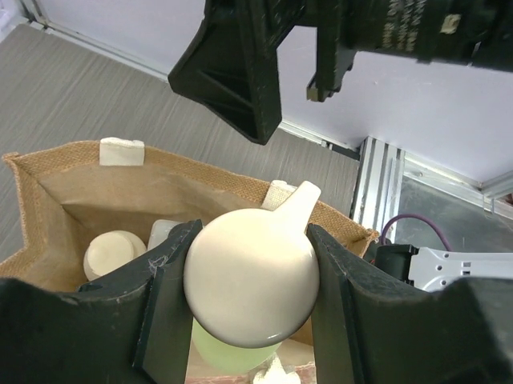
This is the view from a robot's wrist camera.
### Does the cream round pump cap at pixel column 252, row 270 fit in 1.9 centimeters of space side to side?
no

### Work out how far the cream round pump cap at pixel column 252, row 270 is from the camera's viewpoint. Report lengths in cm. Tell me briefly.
It's roughly 11 centimeters from the lens.

